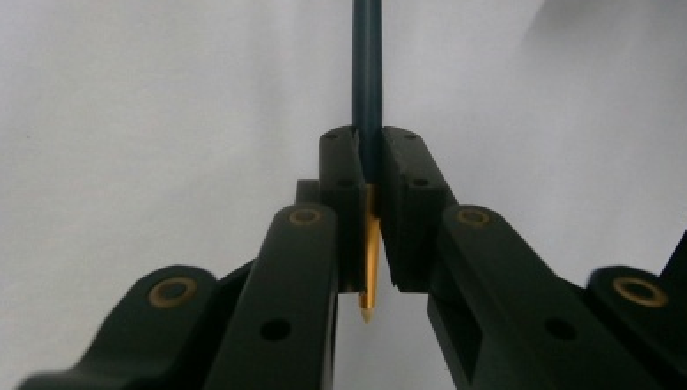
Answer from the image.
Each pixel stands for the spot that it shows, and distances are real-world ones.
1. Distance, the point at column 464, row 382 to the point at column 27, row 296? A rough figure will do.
approx. 14 cm
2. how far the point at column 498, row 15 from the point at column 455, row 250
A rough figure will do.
approx. 11 cm
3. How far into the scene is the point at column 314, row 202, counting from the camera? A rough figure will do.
approx. 8 cm
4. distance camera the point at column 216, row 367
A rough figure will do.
approx. 5 cm
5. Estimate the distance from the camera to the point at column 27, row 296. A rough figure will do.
approx. 12 cm
